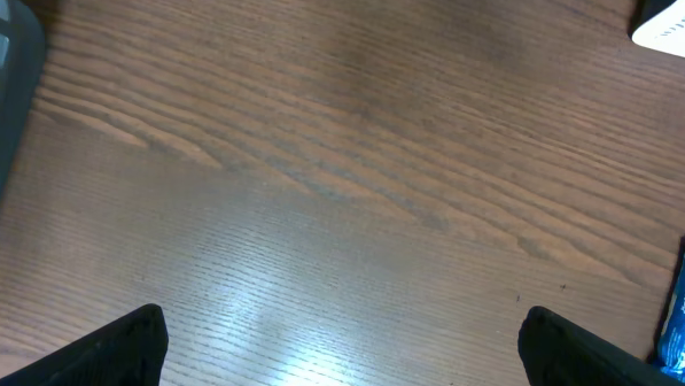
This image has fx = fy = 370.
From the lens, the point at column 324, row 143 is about 11.5 inches away.
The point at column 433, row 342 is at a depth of 11.9 inches.
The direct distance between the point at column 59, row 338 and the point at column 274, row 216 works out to 7.9 inches.
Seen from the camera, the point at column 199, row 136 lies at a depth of 11.4 inches.
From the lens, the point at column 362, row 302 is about 11.8 inches away.
